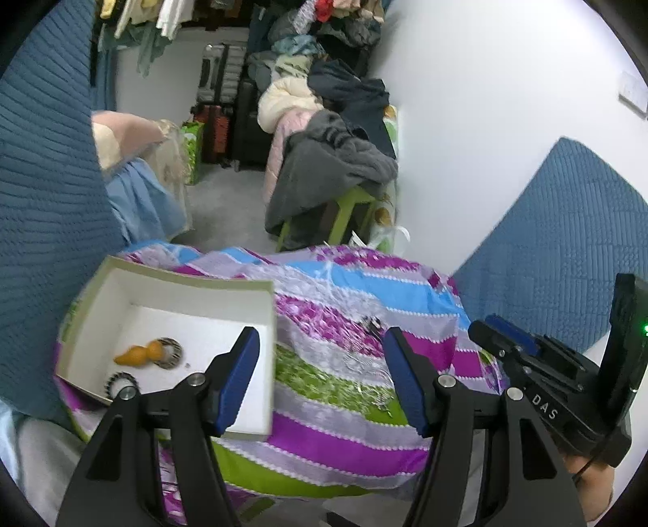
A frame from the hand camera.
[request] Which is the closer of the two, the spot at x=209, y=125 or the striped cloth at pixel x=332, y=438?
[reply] Of the striped cloth at pixel x=332, y=438 and the spot at x=209, y=125, the one nearer the lens is the striped cloth at pixel x=332, y=438.
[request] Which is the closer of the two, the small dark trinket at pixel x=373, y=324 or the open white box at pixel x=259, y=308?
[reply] Of the open white box at pixel x=259, y=308 and the small dark trinket at pixel x=373, y=324, the one nearer the lens is the open white box.
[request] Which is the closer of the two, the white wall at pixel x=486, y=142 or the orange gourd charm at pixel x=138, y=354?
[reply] Of the orange gourd charm at pixel x=138, y=354 and the white wall at pixel x=486, y=142, the one nearer the lens is the orange gourd charm.
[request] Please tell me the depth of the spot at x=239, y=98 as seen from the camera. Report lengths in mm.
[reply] The range from the camera to the spot at x=239, y=98 is 1151 mm.
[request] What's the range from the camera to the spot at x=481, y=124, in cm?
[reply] The spot at x=481, y=124 sits 49.8 cm from the camera.
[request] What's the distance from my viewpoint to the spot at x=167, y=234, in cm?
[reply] The camera sees the spot at x=167, y=234 at a depth of 55.5 cm.
